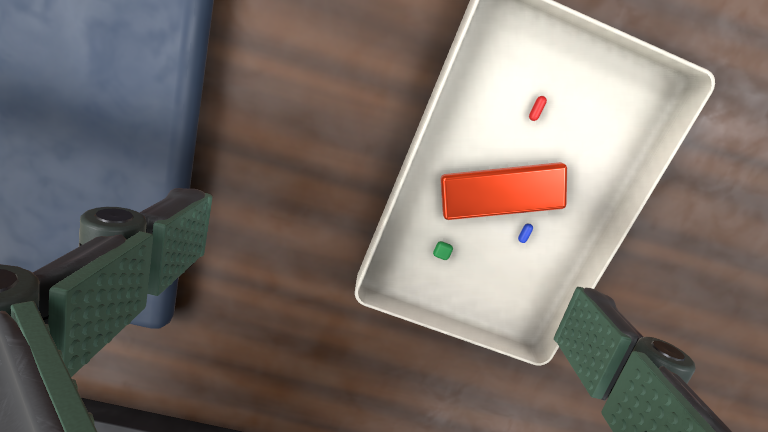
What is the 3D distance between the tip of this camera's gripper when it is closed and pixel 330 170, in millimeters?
213

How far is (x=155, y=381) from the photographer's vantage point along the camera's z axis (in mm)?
437

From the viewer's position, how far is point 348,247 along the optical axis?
1.281 feet

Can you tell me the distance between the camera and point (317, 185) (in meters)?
0.373

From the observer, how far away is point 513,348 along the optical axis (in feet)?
1.291

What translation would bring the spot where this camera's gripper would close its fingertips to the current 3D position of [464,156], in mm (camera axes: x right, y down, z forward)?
(62, -68, 191)

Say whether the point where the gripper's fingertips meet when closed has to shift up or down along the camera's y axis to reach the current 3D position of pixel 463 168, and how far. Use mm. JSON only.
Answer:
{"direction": "up", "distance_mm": 59}

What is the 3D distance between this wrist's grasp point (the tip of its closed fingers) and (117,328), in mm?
90

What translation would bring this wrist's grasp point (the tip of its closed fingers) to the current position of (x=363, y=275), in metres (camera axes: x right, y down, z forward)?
(-0.019, 0.028, 0.191)

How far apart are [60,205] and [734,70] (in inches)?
20.93

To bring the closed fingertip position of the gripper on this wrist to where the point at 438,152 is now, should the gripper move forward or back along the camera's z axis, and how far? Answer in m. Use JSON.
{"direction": "forward", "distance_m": 0.190}

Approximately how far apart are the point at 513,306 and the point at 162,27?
35.5cm

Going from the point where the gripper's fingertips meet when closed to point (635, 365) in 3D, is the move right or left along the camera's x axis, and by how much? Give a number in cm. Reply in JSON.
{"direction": "right", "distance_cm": 7.0}

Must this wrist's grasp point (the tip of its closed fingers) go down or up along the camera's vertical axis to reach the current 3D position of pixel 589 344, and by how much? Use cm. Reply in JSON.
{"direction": "down", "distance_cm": 2.4}

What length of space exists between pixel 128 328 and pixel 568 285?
40.4 cm

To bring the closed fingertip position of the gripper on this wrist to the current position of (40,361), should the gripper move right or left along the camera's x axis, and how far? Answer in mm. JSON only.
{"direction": "left", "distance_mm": 59}

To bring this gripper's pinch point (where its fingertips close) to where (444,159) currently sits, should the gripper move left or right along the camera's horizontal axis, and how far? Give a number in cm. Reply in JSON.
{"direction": "right", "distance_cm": 4.6}

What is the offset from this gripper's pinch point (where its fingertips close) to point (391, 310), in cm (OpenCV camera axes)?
(0.3, 5.9, 20.4)

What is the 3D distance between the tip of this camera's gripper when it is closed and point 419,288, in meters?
0.235

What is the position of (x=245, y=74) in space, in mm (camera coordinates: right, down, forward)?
(-107, -109, 346)
